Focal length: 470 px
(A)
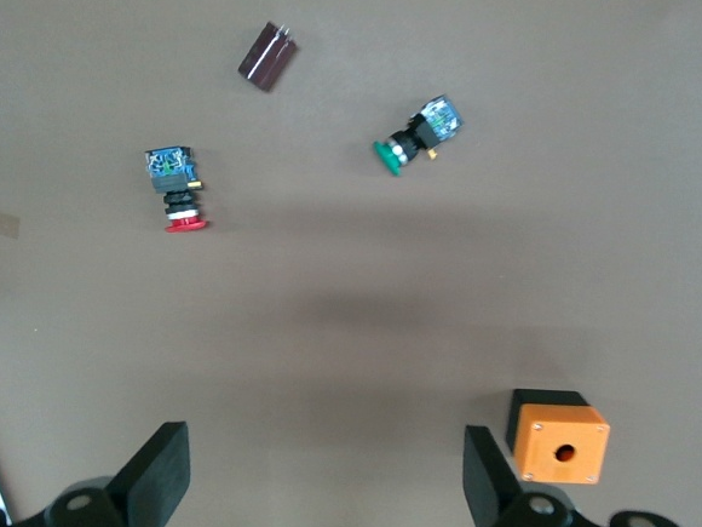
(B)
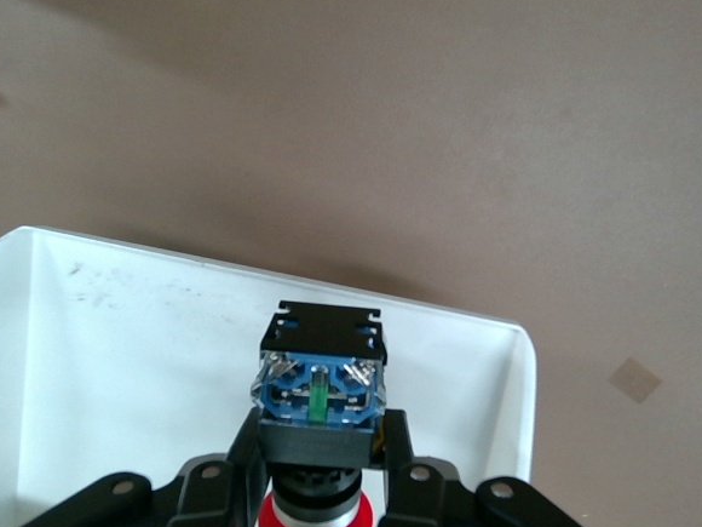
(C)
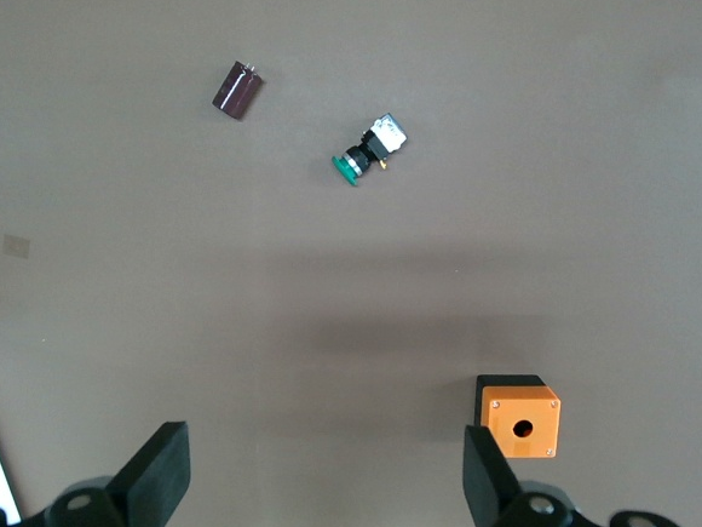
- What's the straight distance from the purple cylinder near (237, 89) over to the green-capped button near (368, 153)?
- 150 mm.
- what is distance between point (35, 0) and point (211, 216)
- 283 mm.
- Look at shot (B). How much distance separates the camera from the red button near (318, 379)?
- 133 mm.
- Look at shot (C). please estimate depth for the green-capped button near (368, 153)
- 494 mm.
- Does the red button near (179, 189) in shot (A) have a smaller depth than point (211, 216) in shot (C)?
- Yes.
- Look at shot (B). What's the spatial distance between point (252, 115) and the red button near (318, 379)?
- 278 mm.
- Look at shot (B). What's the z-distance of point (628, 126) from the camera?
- 315 mm.
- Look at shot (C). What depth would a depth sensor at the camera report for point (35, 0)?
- 495 mm.
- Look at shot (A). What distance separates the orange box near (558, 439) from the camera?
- 459 mm.
